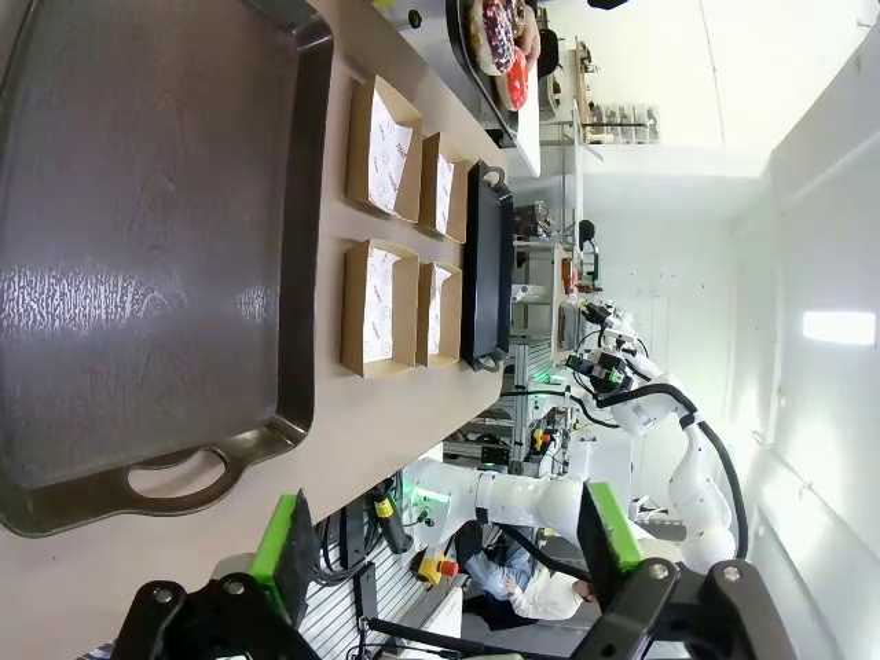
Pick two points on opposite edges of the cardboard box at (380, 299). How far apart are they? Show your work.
Physical size ≈ 15.6 cm
Edge pixels: (378, 376), (383, 241)
Size in the image = sqrt((383 - 378)^2 + (376 - 241)^2) = 135 px
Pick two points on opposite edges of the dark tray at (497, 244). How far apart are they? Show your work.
Physical size ≈ 41.4 cm
Edge pixels: (485, 369), (491, 168)
Size in the image = sqrt((491 - 485)^2 + (369 - 168)^2) = 201 px
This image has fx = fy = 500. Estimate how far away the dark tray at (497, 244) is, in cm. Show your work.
Distance = focal length * physical size / size in the image = 500 * 41.4 / 201 = 103.0 cm
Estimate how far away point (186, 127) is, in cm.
29.2
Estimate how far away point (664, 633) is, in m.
0.083
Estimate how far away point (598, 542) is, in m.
0.112
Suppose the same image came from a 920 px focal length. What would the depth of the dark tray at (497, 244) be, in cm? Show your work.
Distance = focal length * physical size / size in the image = 920 * 41.4 / 201 = 189.5 cm
